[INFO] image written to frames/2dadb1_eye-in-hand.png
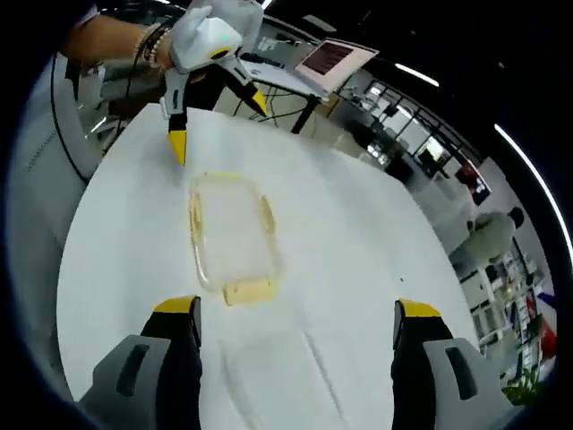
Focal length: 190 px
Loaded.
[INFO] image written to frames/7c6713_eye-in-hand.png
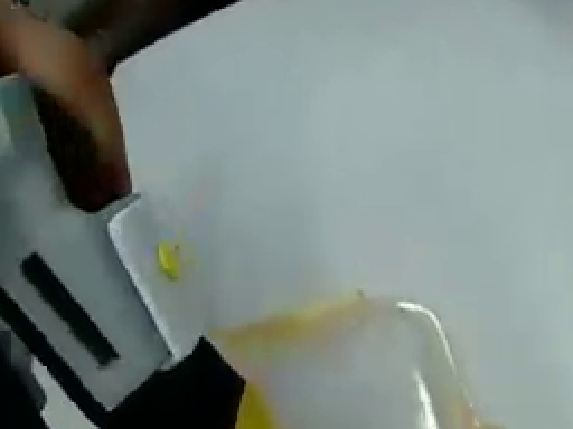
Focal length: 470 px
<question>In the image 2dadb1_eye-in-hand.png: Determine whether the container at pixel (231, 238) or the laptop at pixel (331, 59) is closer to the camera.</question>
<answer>The container.</answer>
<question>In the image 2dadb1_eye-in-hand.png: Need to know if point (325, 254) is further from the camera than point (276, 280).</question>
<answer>Yes.</answer>
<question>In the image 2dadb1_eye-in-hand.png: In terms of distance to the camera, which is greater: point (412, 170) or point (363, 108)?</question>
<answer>Point (363, 108).</answer>
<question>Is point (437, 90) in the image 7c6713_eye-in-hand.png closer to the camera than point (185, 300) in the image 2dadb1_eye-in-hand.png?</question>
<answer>No.</answer>
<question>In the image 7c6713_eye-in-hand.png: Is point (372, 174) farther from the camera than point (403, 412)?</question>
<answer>Yes.</answer>
